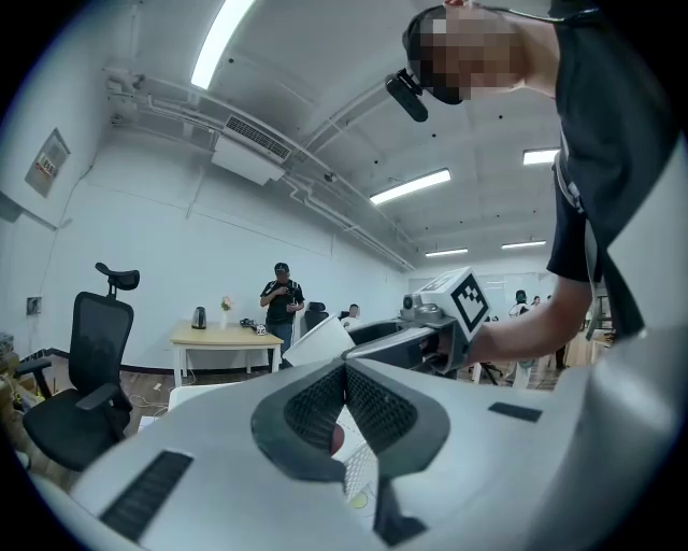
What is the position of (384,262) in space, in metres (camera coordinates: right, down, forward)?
(1.295, -0.481, 5.062)

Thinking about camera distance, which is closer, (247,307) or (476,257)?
(247,307)

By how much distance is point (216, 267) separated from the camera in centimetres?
187.0

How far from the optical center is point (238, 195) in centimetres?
207.6

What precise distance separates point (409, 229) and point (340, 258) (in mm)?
2607

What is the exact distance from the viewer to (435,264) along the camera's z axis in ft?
17.408

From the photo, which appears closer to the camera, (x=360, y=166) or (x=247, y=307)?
(x=247, y=307)

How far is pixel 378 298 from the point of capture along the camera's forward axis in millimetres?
4686

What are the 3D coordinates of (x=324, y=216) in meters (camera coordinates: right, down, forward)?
(-0.417, -1.298, 3.357)

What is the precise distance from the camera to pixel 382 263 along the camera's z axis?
4933mm

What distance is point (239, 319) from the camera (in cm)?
205.5

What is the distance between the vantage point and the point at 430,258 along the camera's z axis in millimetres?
5471

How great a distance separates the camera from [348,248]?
151.68 inches

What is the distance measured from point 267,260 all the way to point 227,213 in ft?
3.056

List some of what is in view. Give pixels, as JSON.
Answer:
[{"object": "cup", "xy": [317, 343]}]

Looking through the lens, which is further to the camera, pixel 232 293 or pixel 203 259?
pixel 232 293

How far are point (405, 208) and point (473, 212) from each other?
1814 millimetres

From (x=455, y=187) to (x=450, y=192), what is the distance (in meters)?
0.158
